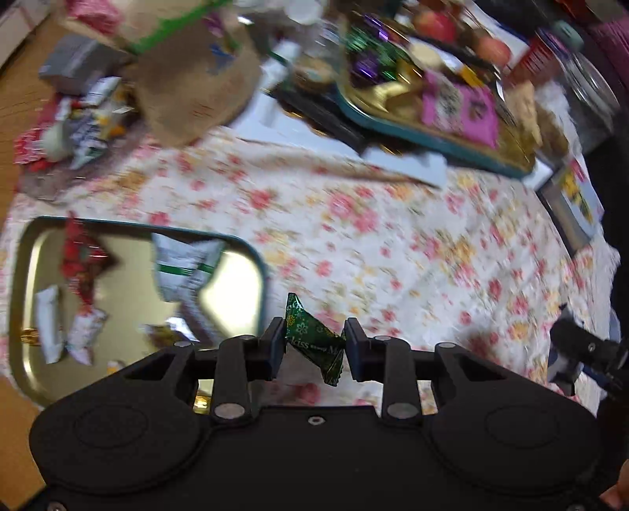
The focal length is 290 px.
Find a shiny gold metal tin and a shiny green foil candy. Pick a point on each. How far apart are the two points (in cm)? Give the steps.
Shiny gold metal tin: at (127, 293), depth ≈ 24.1 cm
Shiny green foil candy: at (309, 336), depth ≈ 14.7 cm
Difference in the image plane ≈ 18.0 cm
Depth difference = 24.1 − 14.7 = 9.4 cm
Distance = √(difference in the image plane² + depth difference²) = √(18.0² + 9.4²) = 20.3 cm
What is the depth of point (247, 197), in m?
0.280
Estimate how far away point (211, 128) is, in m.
0.281
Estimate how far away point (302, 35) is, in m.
0.299
